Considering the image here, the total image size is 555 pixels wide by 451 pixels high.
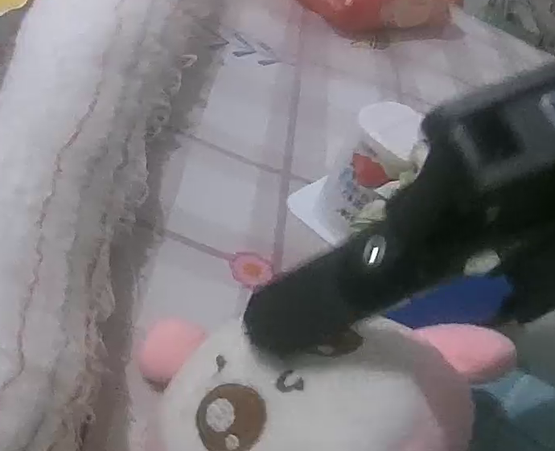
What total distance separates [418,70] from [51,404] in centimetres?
42.6

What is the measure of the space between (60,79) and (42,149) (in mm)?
42

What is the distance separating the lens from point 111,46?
0.836 ft

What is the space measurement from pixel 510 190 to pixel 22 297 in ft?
0.417

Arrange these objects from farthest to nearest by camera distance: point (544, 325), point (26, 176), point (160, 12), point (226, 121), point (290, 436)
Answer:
point (226, 121) > point (160, 12) > point (544, 325) > point (26, 176) > point (290, 436)

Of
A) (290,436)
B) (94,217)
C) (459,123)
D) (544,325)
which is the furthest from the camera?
(544,325)

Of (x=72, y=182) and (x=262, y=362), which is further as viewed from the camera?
(x=72, y=182)

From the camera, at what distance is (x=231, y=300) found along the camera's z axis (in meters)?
0.246

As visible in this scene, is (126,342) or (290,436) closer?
(290,436)

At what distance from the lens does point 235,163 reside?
1.018ft

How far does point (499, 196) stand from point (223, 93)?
27.3 centimetres

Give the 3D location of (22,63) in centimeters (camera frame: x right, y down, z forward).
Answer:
(-10.0, -6.7, 21.6)

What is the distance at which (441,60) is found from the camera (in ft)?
1.727

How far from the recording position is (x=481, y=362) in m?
0.164

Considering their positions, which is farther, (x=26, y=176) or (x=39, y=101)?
(x=39, y=101)

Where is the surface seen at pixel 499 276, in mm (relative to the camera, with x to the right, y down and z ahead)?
(72, 15, 187)

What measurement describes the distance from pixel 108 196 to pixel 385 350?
0.121 m

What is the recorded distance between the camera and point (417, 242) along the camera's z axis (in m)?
0.121

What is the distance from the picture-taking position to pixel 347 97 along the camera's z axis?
0.411m

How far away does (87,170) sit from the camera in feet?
0.673

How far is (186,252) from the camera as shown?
25.3 cm

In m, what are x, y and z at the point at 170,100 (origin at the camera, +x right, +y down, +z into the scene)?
(-0.053, -0.064, 0.296)
